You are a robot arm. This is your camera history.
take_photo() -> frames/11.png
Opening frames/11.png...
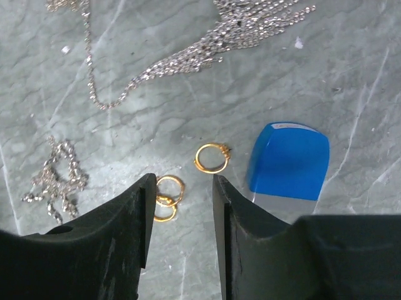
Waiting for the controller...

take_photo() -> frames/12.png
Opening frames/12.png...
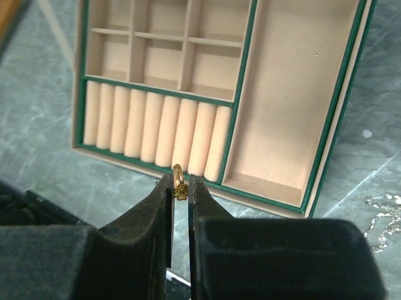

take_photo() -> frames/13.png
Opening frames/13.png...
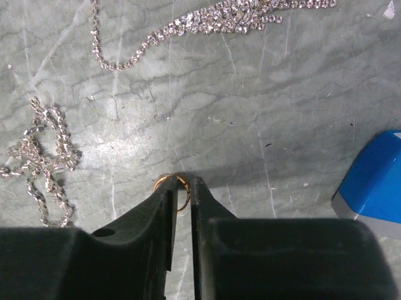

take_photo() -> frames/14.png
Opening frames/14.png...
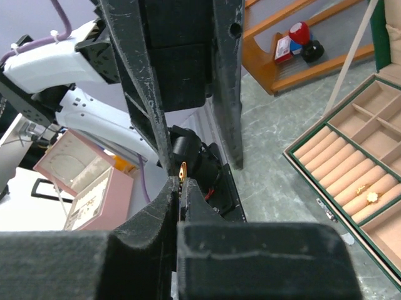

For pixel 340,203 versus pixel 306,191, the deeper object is pixel 306,191.
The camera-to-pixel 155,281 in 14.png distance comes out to two inches.
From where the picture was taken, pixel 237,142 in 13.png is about six inches away.
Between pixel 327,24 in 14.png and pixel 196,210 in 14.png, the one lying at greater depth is pixel 327,24 in 14.png.
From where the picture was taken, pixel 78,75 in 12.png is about ten inches away.
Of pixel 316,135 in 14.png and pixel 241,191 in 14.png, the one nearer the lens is pixel 316,135 in 14.png.
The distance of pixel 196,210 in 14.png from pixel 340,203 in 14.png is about eleven inches.
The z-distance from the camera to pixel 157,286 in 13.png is three inches.
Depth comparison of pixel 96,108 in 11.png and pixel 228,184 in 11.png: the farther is pixel 96,108 in 11.png.
